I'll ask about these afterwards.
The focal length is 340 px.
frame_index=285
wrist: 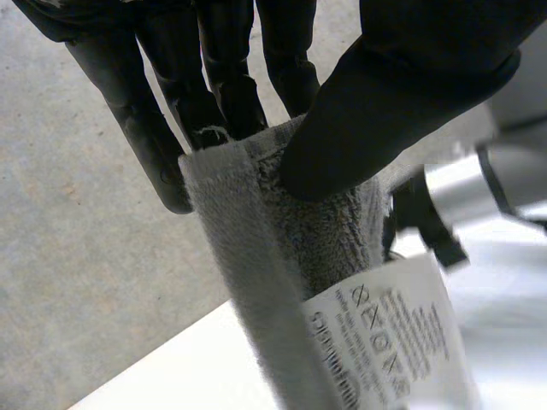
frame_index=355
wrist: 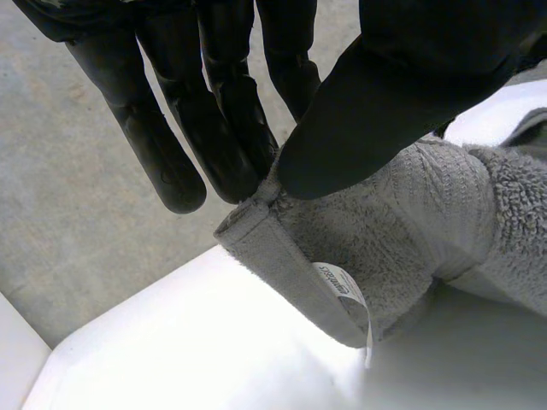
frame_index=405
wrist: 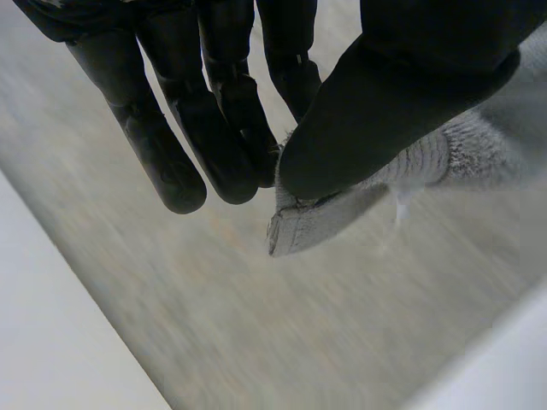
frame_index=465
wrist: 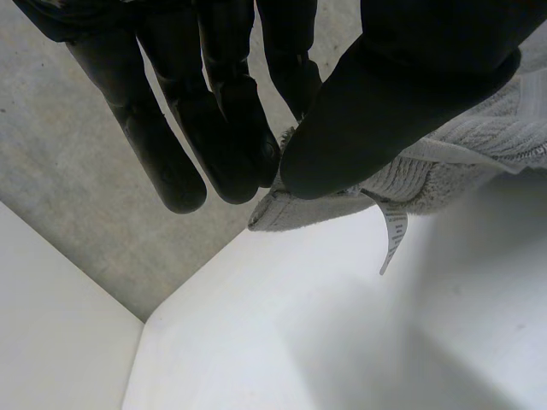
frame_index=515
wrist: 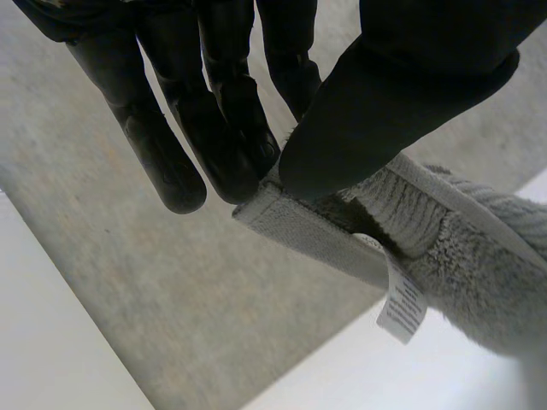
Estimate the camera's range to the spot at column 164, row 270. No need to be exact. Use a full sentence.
The camera sees the spot at column 164, row 270 at a depth of 71 cm.
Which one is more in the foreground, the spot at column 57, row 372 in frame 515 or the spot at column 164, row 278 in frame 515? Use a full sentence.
In the depth comparison of the spot at column 57, row 372 in frame 515 and the spot at column 164, row 278 in frame 515, the closer one is the spot at column 57, row 372 in frame 515.
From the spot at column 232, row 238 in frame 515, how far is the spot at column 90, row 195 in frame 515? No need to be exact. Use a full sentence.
The estimated distance from the spot at column 90, row 195 in frame 515 to the spot at column 232, row 238 in frame 515 is 31 cm.
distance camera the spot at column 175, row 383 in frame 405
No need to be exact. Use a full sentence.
Measured from the camera, the spot at column 175, row 383 in frame 405 is 59 cm away.
